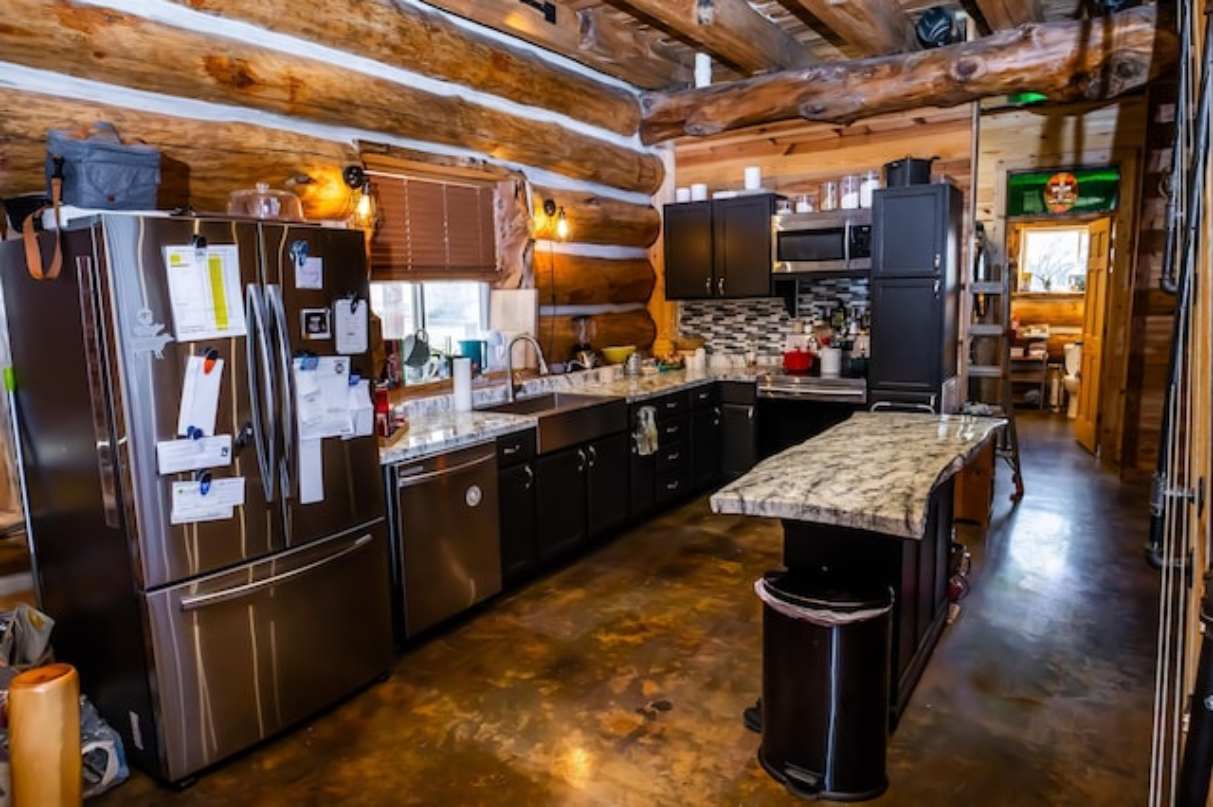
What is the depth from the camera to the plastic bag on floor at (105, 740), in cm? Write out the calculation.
Opposite edges: (83, 695), (88, 798)
Actual size parallel to the image plane ~ 33.4 cm
Size in pixels = sqrt((88 - 83)**2 + (798 - 695)**2) = 103 px
Focal length ~ 780 px
Distance from the camera = focal length * actual size / size in pixels = 780 * 33.4 / 103 = 252.9 cm
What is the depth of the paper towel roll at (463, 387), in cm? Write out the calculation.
Opposite edges: (461, 356), (463, 412)
Actual size parallel to the image plane ~ 30.8 cm
Size in pixels = sqrt((463 - 461)**2 + (412 - 356)**2) = 56 px
Distance from the camera = focal length * actual size / size in pixels = 780 * 30.8 / 56 = 429.0 cm
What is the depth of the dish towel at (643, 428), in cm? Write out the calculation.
Opposite edges: (642, 406), (647, 456)
Actual size parallel to the image plane ~ 31.5 cm
Size in pixels = sqrt((647 - 642)**2 + (456 - 406)**2) = 50 px
Distance from the camera = focal length * actual size / size in pixels = 780 * 31.5 / 50 = 491.4 cm
